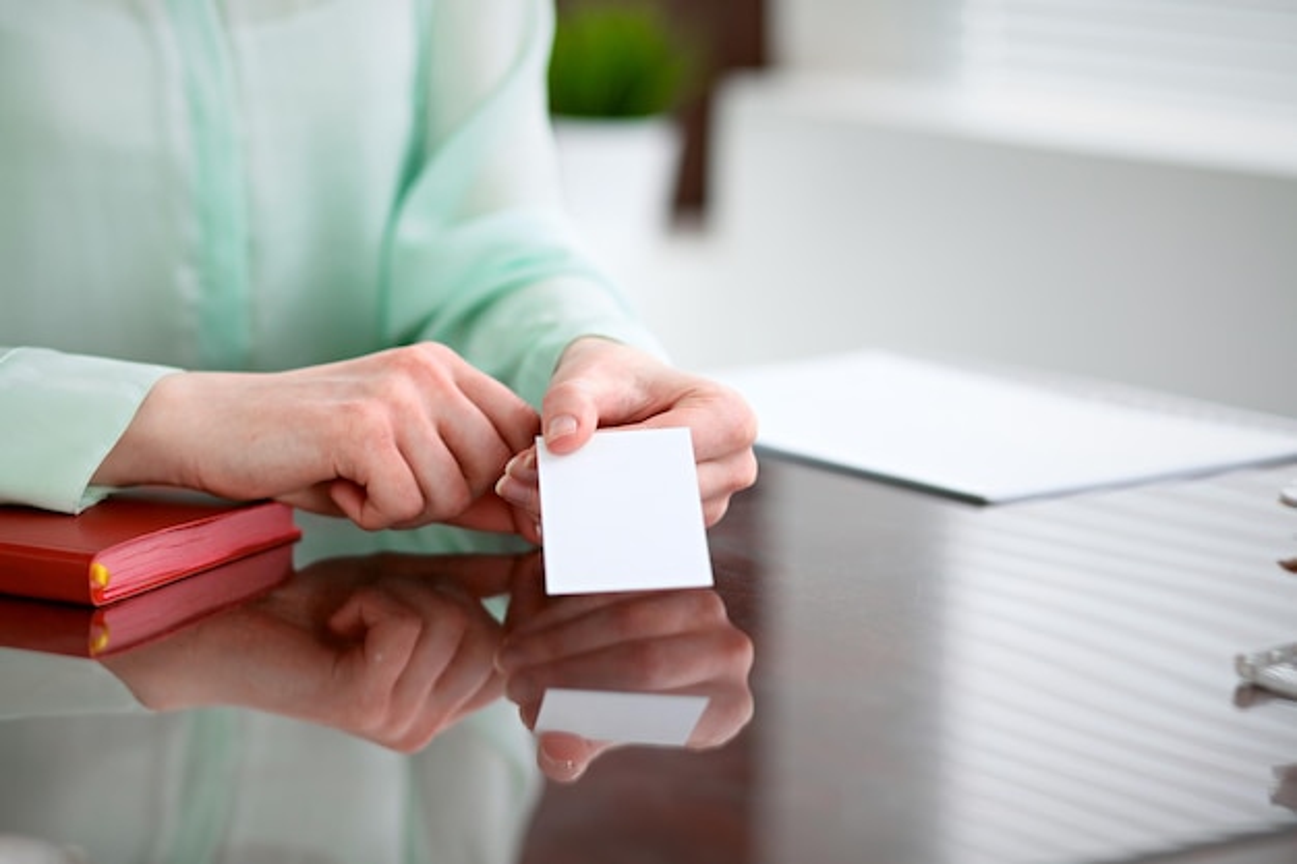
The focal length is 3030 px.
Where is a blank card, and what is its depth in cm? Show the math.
Position in the image: (624, 514)
Endpoints: (545, 527), (699, 500)
Apparent size = sqrt((699 - 545)**2 + (527 - 500)**2) = 156 px
Real size ~ 5.6 cm
Distance from the camera = focal length * real size / apparent size = 3030 * 5.6 / 156 = 108.8 cm
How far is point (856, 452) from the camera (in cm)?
132.9
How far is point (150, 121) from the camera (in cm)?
135.3
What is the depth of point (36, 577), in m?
1.08
